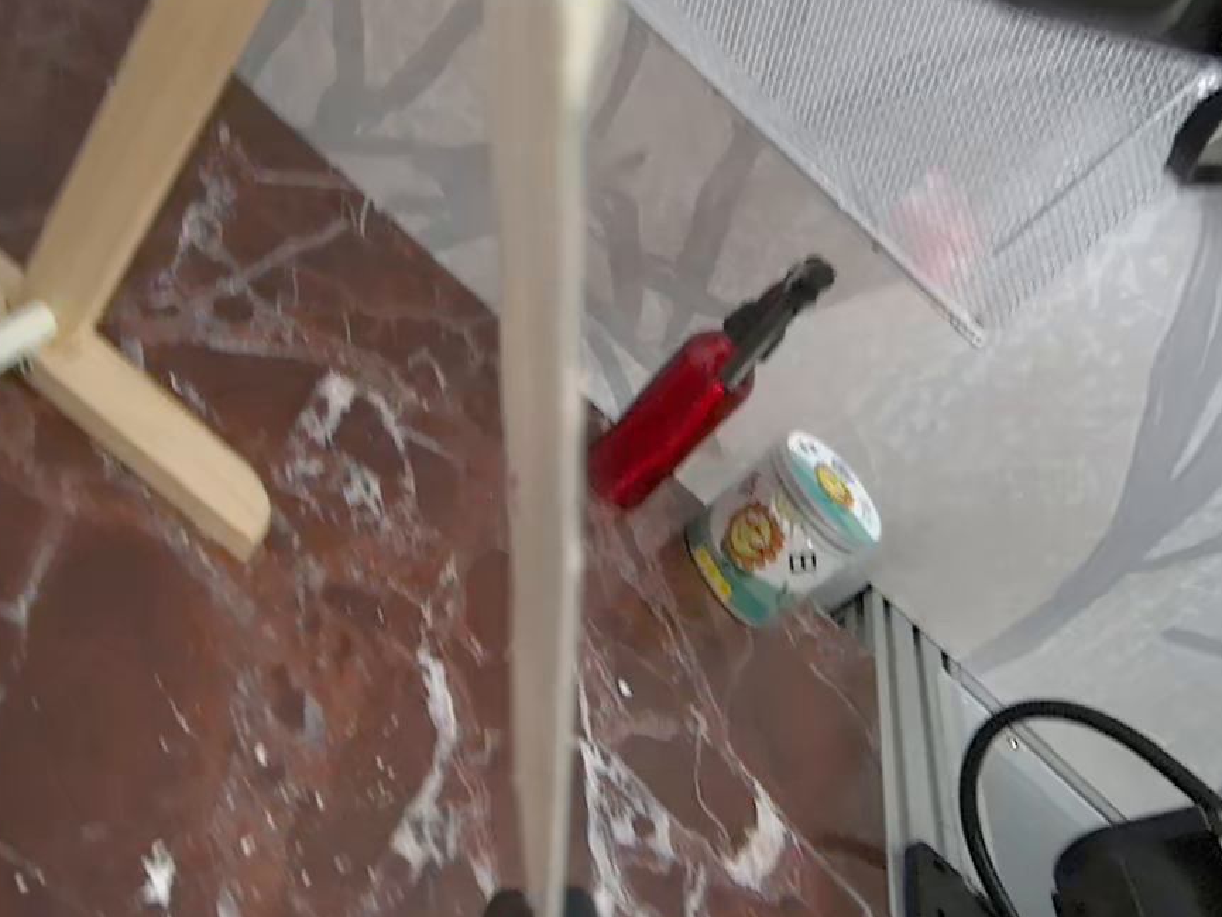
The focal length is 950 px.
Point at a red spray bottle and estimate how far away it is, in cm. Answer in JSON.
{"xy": [699, 387], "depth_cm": 53.4}
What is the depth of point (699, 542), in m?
0.59
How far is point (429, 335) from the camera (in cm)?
56.6
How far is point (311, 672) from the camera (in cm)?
36.2
